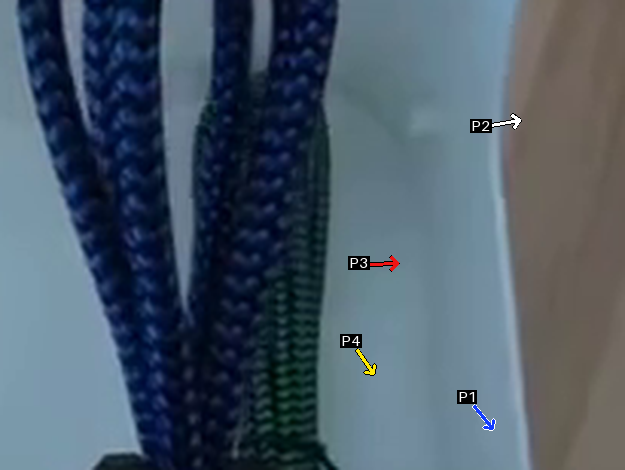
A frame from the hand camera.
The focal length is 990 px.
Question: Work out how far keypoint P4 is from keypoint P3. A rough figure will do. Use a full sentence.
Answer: A straight line from keypoint P4 to keypoint P3 would be 2 cm long.

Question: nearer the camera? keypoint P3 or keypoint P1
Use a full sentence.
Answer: Of keypoint P3 and keypoint P1, the lower depth value goes to keypoint P1.

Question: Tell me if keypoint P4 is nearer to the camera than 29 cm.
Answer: yes

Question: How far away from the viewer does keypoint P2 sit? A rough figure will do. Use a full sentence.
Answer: Along the camera's viewing axis, keypoint P2 is 22 cm out.

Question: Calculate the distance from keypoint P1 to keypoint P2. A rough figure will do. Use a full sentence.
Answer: The segment joining keypoint P1 and keypoint P2 has a length of 8 cm.

